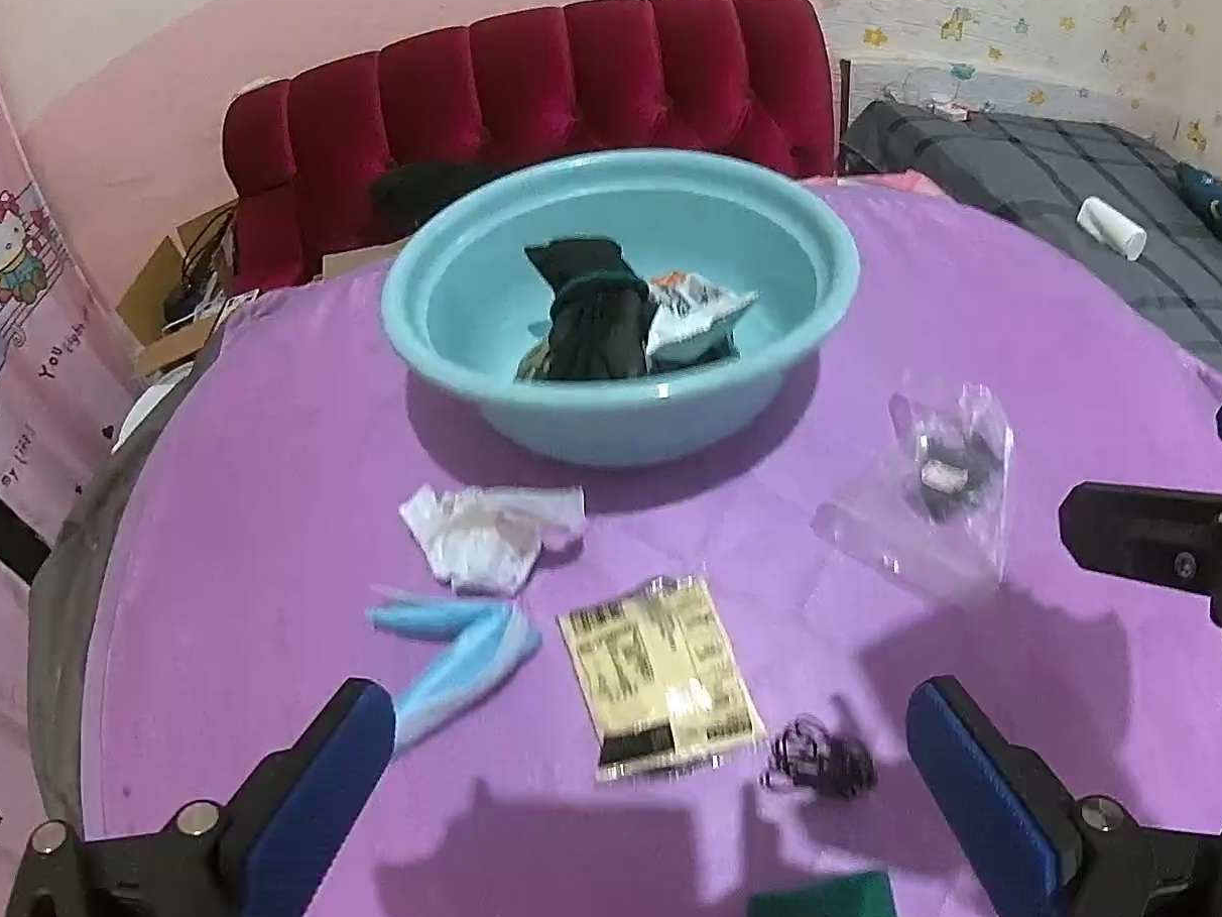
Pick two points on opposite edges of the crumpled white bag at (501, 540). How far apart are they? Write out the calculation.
Actual span ≈ 8.2 cm
Edges: (415, 539), (573, 542)
Span in the image = √((573 − 415)² + (542 − 539)²) = 158 px
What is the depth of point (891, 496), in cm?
31.6
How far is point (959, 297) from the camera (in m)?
0.42
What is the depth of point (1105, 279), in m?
0.78
